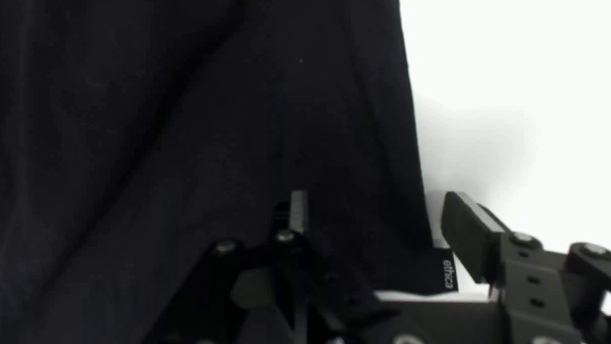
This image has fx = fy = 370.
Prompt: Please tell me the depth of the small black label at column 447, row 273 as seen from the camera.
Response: About 17.0 cm.

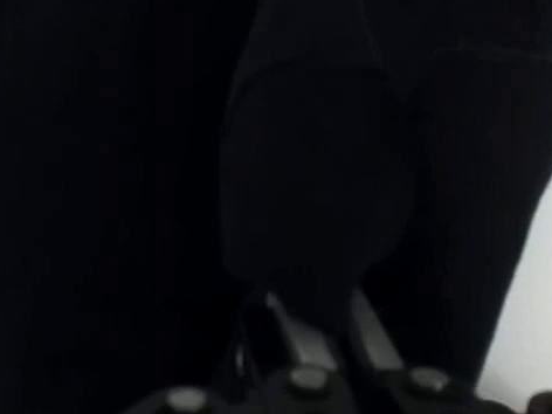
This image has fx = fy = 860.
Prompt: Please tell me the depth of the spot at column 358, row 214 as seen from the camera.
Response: About 17.0 cm.

